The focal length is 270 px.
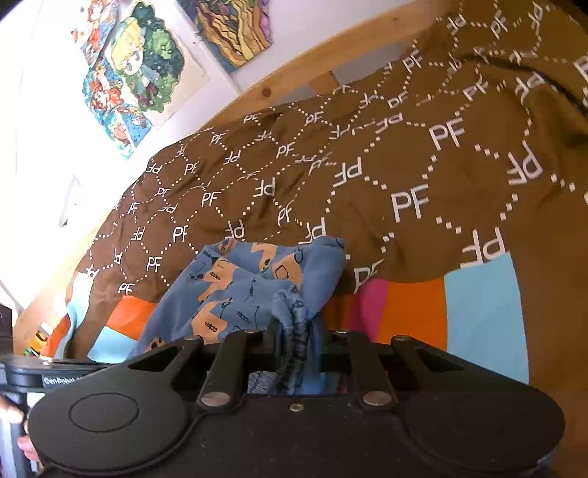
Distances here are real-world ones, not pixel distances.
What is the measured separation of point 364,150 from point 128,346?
394mm

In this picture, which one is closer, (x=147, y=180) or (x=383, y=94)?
(x=383, y=94)

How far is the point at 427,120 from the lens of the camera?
0.213 metres

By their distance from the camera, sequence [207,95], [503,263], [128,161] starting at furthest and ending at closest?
1. [128,161]
2. [207,95]
3. [503,263]

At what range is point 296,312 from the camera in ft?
0.458

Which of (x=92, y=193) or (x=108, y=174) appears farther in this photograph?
(x=92, y=193)

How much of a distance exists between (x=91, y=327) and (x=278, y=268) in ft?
1.255

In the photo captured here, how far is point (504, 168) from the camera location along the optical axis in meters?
0.156

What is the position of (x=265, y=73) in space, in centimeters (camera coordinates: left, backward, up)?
(6.9, -51.1, 38.8)

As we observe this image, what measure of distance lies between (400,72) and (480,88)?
7.01 inches

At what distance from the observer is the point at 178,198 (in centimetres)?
45.7

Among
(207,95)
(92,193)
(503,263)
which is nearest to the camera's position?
(503,263)

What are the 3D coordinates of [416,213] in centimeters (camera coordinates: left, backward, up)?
(-9.4, -20.0, 2.9)

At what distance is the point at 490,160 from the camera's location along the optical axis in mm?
166

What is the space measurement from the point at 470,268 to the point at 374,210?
0.096 metres

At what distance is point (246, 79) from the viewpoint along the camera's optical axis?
53.1 cm

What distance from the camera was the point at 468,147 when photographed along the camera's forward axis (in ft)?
0.591

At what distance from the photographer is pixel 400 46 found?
344 millimetres

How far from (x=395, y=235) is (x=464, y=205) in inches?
2.37

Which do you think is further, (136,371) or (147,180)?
(147,180)

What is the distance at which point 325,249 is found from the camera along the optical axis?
0.164m

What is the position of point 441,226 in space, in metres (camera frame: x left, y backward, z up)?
(-0.108, -0.184, 0.018)

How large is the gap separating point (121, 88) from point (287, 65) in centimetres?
58.0
